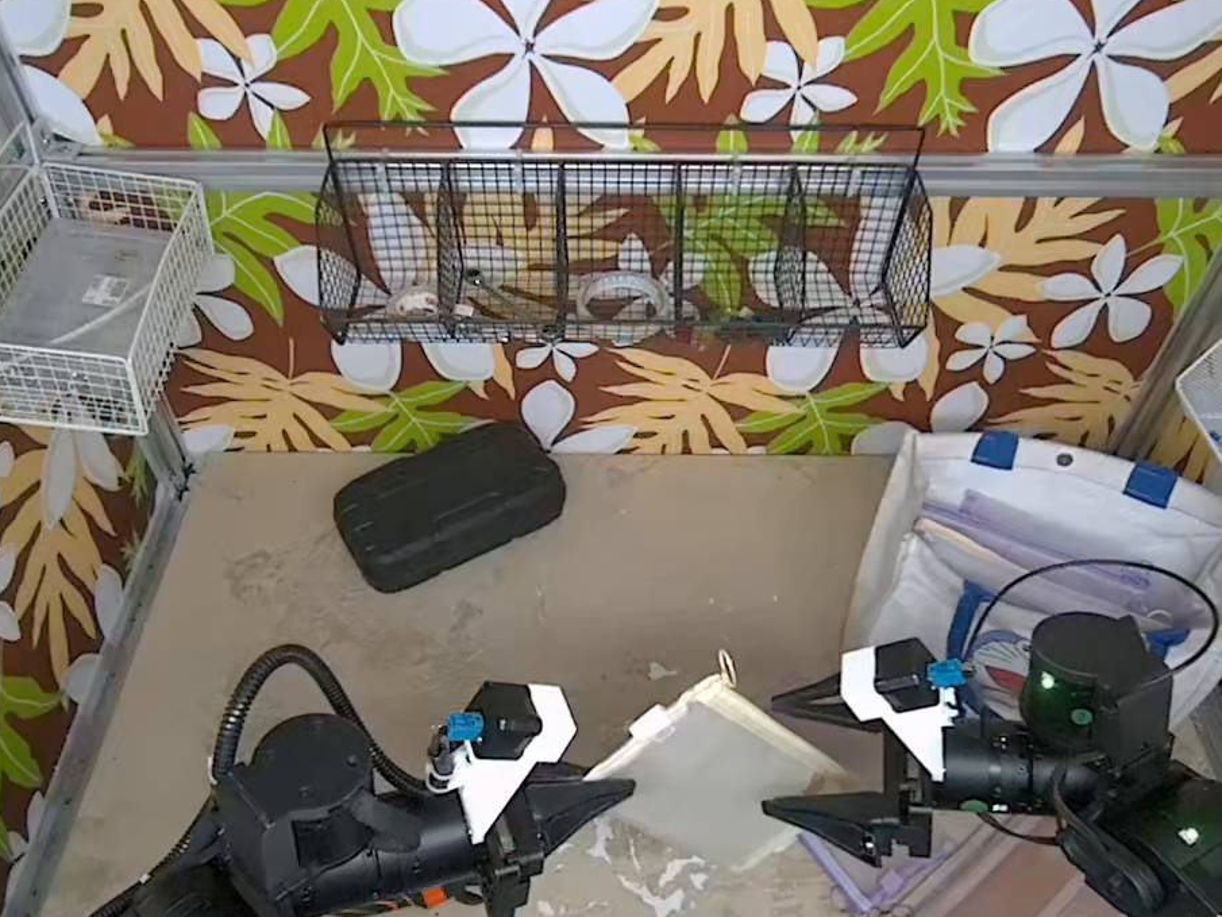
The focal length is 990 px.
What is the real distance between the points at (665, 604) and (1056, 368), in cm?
54.6
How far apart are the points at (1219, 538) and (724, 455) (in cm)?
55.5
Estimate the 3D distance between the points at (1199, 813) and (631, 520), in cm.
75.6
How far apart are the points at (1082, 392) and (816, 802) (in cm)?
82.6
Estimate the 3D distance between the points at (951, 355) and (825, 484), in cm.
20.7
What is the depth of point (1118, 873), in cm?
51.7
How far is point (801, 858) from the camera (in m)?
0.918
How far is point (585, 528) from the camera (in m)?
1.179
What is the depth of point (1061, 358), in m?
1.162
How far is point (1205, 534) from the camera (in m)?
0.905
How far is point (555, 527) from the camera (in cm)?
117.5
